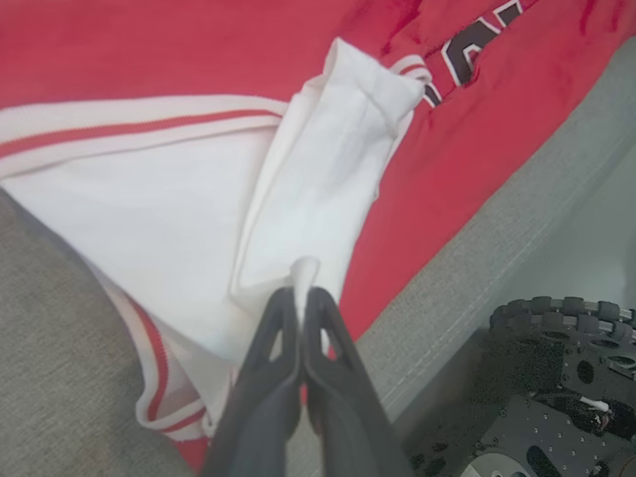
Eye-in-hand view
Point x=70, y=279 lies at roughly 15.1 cm from the camera.
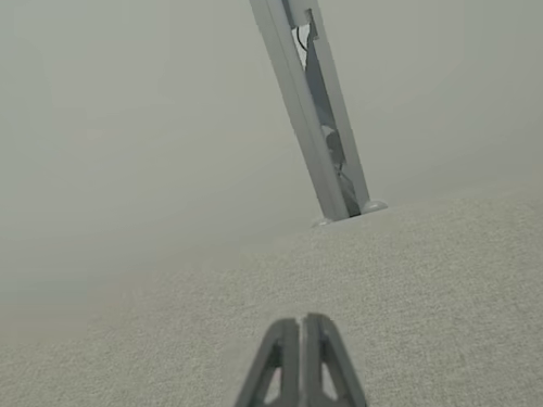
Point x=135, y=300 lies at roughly 43.2 cm from the camera.
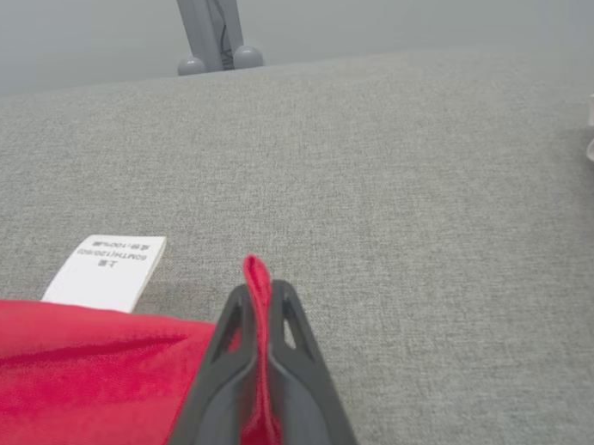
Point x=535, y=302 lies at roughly 15.0 cm from the camera.
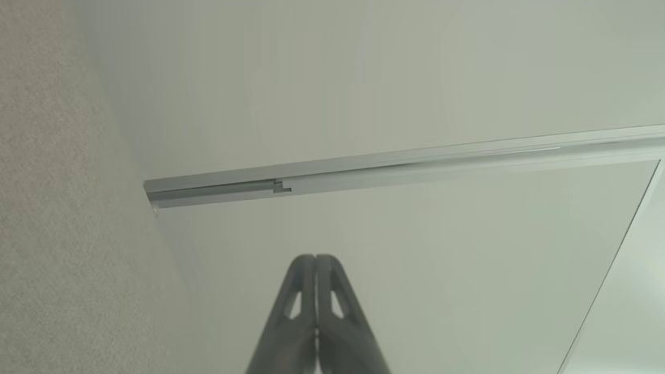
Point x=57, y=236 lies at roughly 23.3 cm from the camera.
